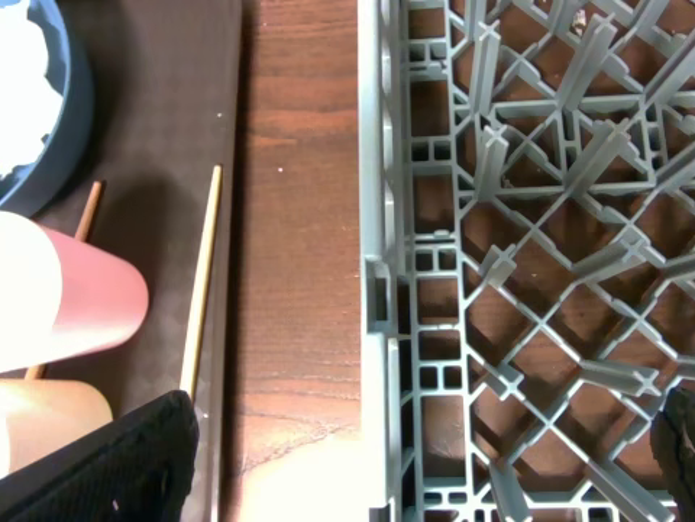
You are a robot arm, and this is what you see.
fingertips to the pink cup @ (54, 296) along approach axis:
11.2 cm
the blue plate @ (25, 190) distance from lens:
27.1 cm
the pink cup @ (54, 296) lateral offset:
16.6 cm to the left
